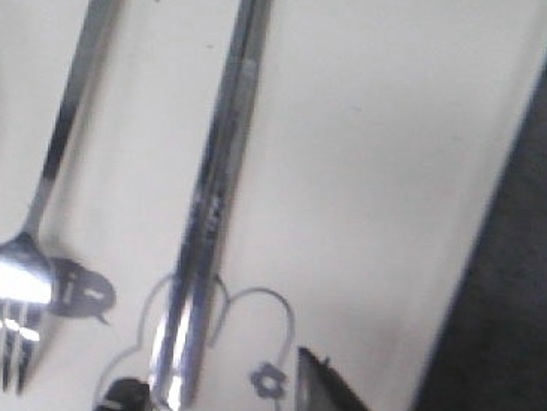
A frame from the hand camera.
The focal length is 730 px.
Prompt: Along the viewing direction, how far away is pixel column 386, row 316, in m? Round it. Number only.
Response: 0.23

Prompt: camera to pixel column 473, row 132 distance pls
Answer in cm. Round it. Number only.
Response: 24

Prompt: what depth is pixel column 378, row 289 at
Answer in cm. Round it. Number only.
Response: 23

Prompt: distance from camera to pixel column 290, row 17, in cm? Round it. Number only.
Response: 24

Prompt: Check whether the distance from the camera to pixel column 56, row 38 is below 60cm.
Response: Yes

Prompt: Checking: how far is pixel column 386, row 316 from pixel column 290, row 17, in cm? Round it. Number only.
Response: 10

